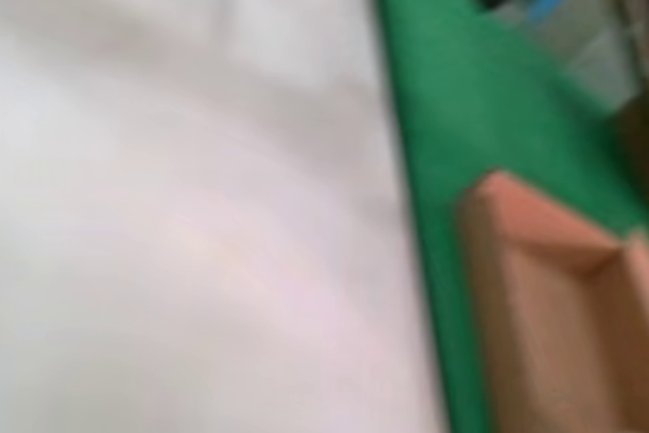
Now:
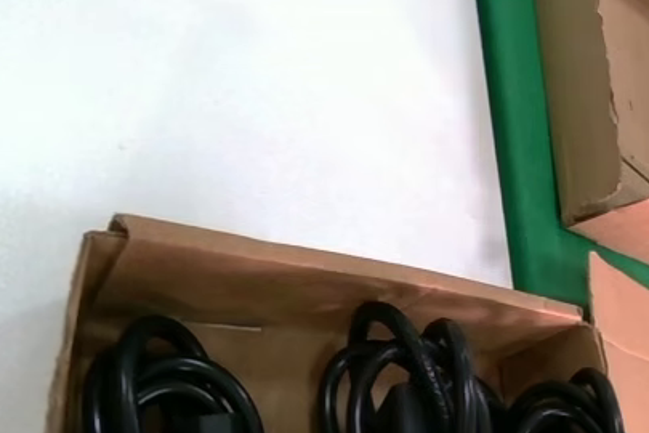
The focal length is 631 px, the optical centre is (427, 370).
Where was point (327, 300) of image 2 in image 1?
out of view
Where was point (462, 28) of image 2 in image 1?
[409, 309]
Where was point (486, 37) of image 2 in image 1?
[429, 313]
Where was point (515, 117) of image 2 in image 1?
[454, 380]
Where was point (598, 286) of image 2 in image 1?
out of view
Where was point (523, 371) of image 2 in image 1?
out of view
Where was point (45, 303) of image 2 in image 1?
out of view
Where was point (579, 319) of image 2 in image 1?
out of view
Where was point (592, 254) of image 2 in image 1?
out of view
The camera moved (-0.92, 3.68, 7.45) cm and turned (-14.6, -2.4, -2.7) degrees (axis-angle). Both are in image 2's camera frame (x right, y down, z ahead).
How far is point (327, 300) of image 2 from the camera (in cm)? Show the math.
In image 1: out of view, so can't triangulate
Depth ≈ 19.8 cm
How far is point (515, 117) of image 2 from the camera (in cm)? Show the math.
In image 1: (454, 380)
Lens distortion: small
Without the rotation = (454, 380) rotated by (14.6, 2.4, 2.7) degrees = (485, 218)
Disparity in y = 218 - 117 = 101 px
Pixels from centre = 218 - 370 = -152 px
Depth = (focal length · move down - pixels from centre · move ahead) / disparity = (631 · 3.68 - (-152) · 7.45) / 101 = (2322.08 - (-1132.4)) / 101 = 3454.48 / 101 = 34.2 cm
